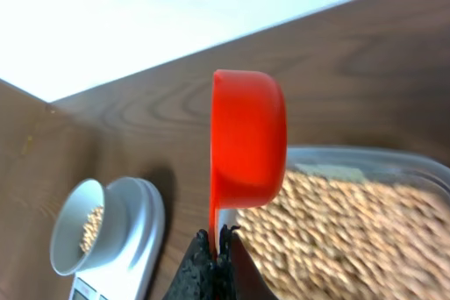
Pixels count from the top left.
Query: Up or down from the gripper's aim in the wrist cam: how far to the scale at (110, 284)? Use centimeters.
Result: down by 23.5 centimeters
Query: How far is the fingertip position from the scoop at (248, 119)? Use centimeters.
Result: 4.9 centimeters
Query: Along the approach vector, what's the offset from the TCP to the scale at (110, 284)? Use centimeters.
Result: 19.4 centimeters
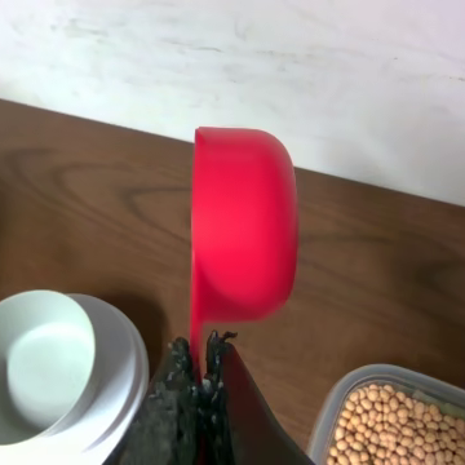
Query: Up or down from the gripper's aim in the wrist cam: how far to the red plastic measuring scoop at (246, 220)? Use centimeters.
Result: up by 3.4 centimeters
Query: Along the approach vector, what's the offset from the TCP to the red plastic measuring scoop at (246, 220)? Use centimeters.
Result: 1.6 centimeters
